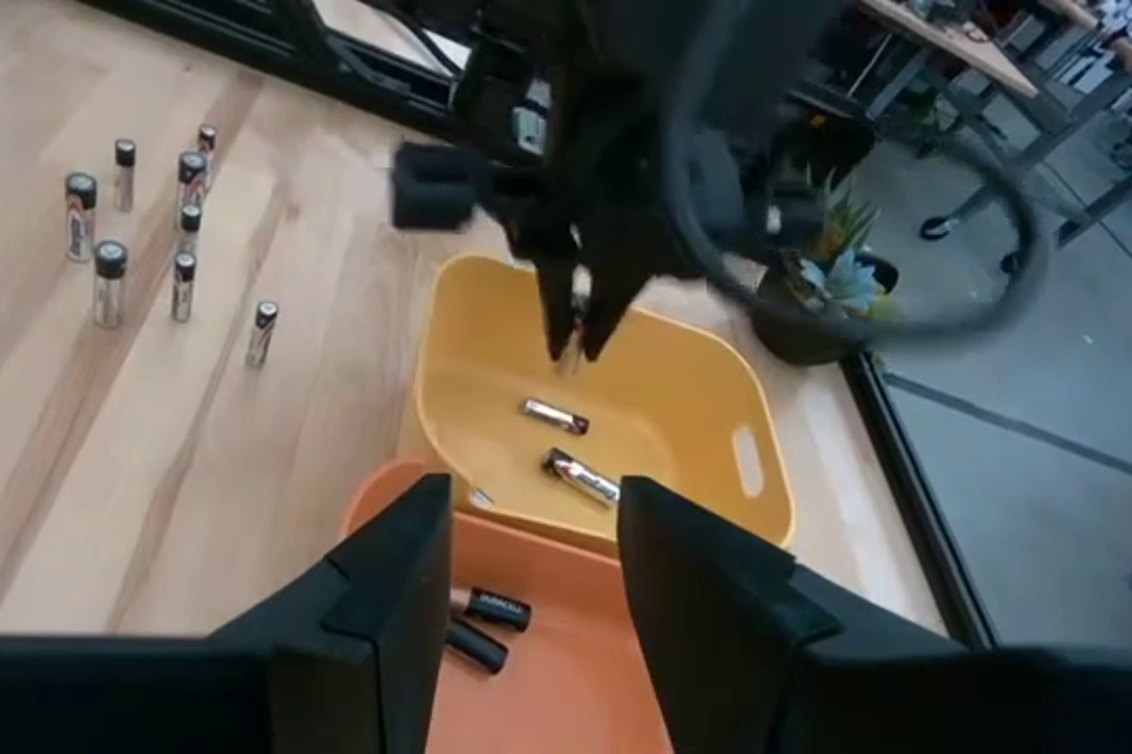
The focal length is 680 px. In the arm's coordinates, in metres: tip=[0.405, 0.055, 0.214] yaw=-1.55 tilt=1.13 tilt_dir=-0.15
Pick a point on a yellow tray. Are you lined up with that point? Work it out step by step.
Yellow tray: at (669, 398)
Where the gripper would land if lowered straight down: below the image
Offset right in the image: about 0.181 m
Offset up in the image: about 0.219 m
Image right, in the arm's axes = (cos(yaw), sin(yaw)) = (cos(-1.55), sin(-1.55)) = (0.021, -1.000)
Image up, in the arm's axes = (-sin(yaw), cos(yaw)) = (1.000, 0.021)
Move = offset right * image right + offset up * image up = 0.181 * (0.021, -1.000) + 0.219 * (1.000, 0.021) = (0.223, -0.176) m
Target = tip + move = (0.405, 0.055) + (0.223, -0.176) = (0.628, -0.121) m
Distance to move = sqrt(0.223^2 + (-0.176)^2) = 0.284 m
Lined up (within 0.02 m)? 0.284 >= 0.02, so no
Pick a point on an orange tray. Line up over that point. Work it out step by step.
Orange tray: at (567, 700)
Where the gripper would land if lowered straight down: below the image
Offset right in the image: about 0.109 m
Offset up in the image: about 0.042 m
Image right, in the arm's axes = (cos(yaw), sin(yaw)) = (cos(-1.55), sin(-1.55)) = (0.021, -1.000)
Image up, in the arm's axes = (-sin(yaw), cos(yaw)) = (1.000, 0.021)
Move = offset right * image right + offset up * image up = 0.109 * (0.021, -1.000) + 0.042 * (1.000, 0.021) = (0.044, -0.108) m
Target = tip + move = (0.405, 0.055) + (0.044, -0.108) = (0.449, -0.053) m
Distance to move = sqrt(0.044^2 + (-0.108)^2) = 0.117 m
Lined up to begin with (within 0.02 m)? 0.117 >= 0.02, so no
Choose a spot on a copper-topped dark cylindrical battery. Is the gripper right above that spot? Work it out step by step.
Copper-topped dark cylindrical battery: at (185, 262)
Where the gripper would land if lowered straight down: below the image
Offset right in the image: about -0.107 m
Offset up in the image: about 0.208 m
Image right, in the arm's axes = (cos(yaw), sin(yaw)) = (cos(-1.55), sin(-1.55)) = (0.021, -1.000)
Image up, in the arm's axes = (-sin(yaw), cos(yaw)) = (1.000, 0.021)
Move = offset right * image right + offset up * image up = -0.107 * (0.021, -1.000) + 0.208 * (1.000, 0.021) = (0.206, 0.111) m
Target = tip + move = (0.405, 0.055) + (0.206, 0.111) = (0.611, 0.166) m
Distance to move = sqrt(0.206^2 + 0.111^2) = 0.234 m
Lined up (within 0.02 m)? 0.234 >= 0.02, so no
